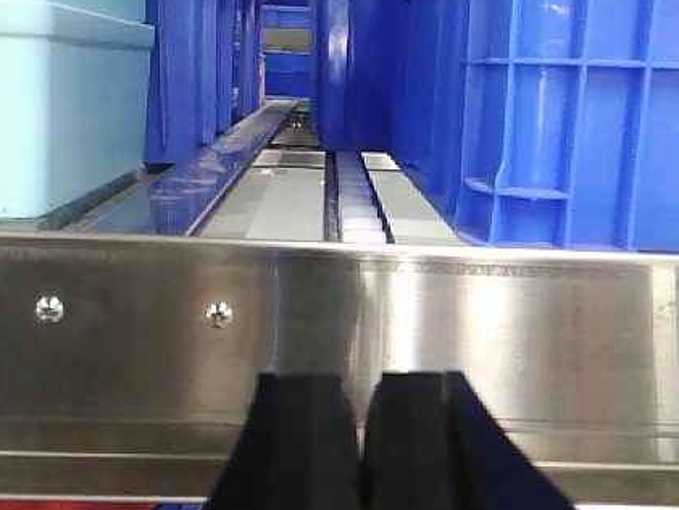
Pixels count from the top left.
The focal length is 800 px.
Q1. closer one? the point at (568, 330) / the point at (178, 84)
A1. The point at (568, 330).

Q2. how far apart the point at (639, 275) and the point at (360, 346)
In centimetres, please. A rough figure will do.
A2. 10 cm.

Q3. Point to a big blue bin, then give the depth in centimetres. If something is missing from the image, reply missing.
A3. (615, 44), 31 cm

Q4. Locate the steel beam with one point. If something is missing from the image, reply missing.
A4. (518, 334)

